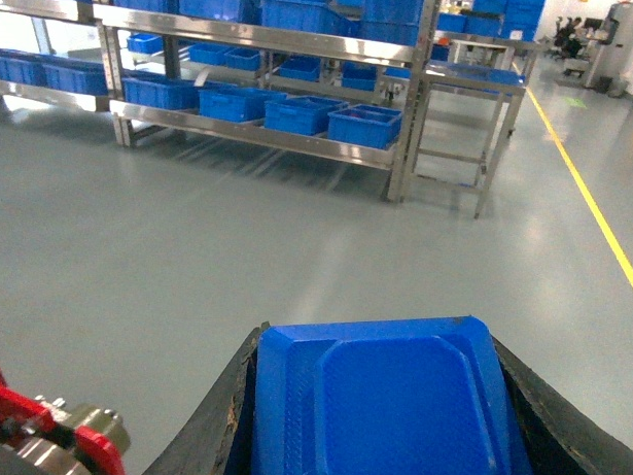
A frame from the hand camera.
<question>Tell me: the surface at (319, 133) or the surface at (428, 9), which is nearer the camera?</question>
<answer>The surface at (428, 9)</answer>
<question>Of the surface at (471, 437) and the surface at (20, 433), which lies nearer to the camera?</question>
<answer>The surface at (471, 437)</answer>
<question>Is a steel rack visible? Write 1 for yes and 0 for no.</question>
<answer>1</answer>
